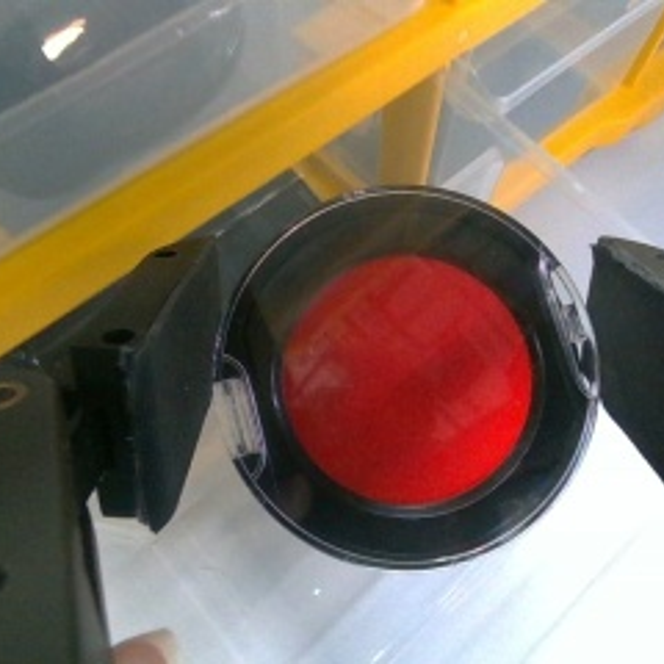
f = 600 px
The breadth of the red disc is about 36 millimetres.
